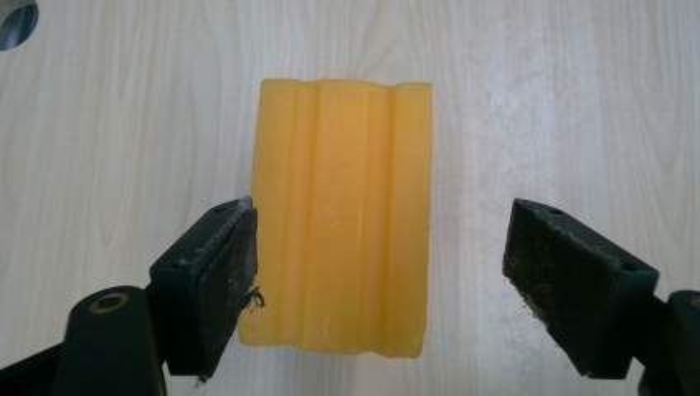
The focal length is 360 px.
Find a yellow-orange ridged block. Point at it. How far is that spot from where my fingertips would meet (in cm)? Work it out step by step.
Where the fingertips would meet: pixel (380, 222), depth ≈ 11.4 cm
Yellow-orange ridged block: pixel (344, 144), depth ≈ 14.1 cm
Ahead = object depth - fingertip depth = 14.1 - 11.4 = 2.7 cm
Right of the fingertips ≈ -1.2 cm
Down from the fingertips ≈ -2.9 cm
Distance = sqrt(ahead^2 + right^2 + down^2) = sqrt(2.7^2 + (-1.2)^2 + (-2.9)^2) = 4.1 cm
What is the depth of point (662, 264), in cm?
20.9
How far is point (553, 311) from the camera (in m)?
0.079
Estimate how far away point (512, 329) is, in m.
0.208
